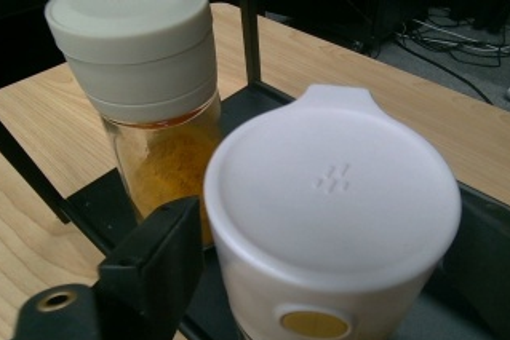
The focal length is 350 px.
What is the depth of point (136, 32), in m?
0.111
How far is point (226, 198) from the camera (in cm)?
7.6
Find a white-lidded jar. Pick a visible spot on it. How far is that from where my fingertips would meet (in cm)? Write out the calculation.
Where the fingertips would meet: pixel (317, 211), depth ≈ 11.2 cm
White-lidded jar: pixel (136, 45), depth ≈ 11.3 cm
Ahead = object depth − fingertip depth = 11.3 − 11.2 = 0.1 cm
Right of the fingertips ≈ -5.9 cm
Down from the fingertips ≈ -5.4 cm
Straight-line distance = √(ahead² + right² + down²) = √(0.1² + (-5.9)² + (-5.4)²) = 8.0 cm
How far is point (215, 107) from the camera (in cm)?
16.0
